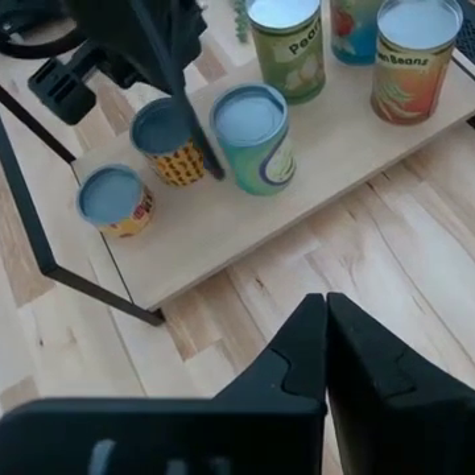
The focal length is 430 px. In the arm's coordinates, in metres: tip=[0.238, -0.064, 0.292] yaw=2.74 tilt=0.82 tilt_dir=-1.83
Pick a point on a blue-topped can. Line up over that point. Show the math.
Blue-topped can: pixel (358, 21)
Spot straight below the gripper: (348, 409)
Error right in the image ≈ 0.034 m
Error up in the image ≈ 0.338 m
Image right, in the arm's axes = (cos(yaw), sin(yaw)) = (cos(2.74), sin(2.74)) = (-0.920, 0.391)
Image up, in the arm's axes = (-sin(yaw), cos(yaw)) = (-0.391, -0.920)
Move = error right * image right + error up * image up = 0.034 * (-0.920, 0.391) + 0.338 * (-0.391, -0.920) = (-0.163, -0.298) m
New position = tip + move = (0.238, -0.064) + (-0.163, -0.298) = (0.075, -0.362) m
Length of the move = sqrt((-0.163)^2 + (-0.298)^2) = 0.340 m
Lined up before the move (within 0.02 m)? 0.340 >= 0.02, so no
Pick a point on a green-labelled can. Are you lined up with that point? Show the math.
Green-labelled can: pixel (248, 116)
Spot straight below the gripper: (348, 409)
Error right in the image ≈ -0.062 m
Error up in the image ≈ 0.207 m
Image right, in the arm's axes = (cos(yaw), sin(yaw)) = (cos(2.74), sin(2.74)) = (-0.920, 0.391)
Image up, in the arm's axes = (-sin(yaw), cos(yaw)) = (-0.391, -0.920)
Move = error right * image right + error up * image up = -0.062 * (-0.920, 0.391) + 0.207 * (-0.391, -0.920) = (-0.024, -0.215) m
New position = tip + move = (0.238, -0.064) + (-0.024, -0.215) = (0.214, -0.279) m
Length of the move = sqrt((-0.024)^2 + (-0.215)^2) = 0.216 m
Lined up (within 0.02 m)? 0.216 >= 0.02, so no
